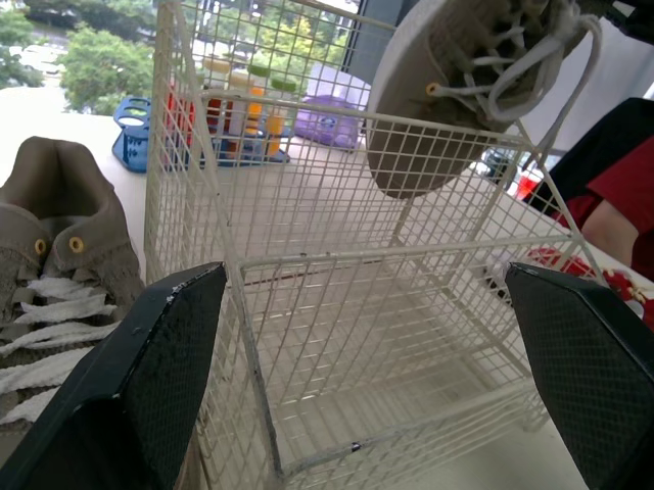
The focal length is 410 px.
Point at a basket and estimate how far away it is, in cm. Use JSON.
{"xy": [371, 362], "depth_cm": 29.8}
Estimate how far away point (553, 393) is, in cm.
8.1
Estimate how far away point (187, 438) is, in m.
0.073
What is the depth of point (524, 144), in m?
0.257
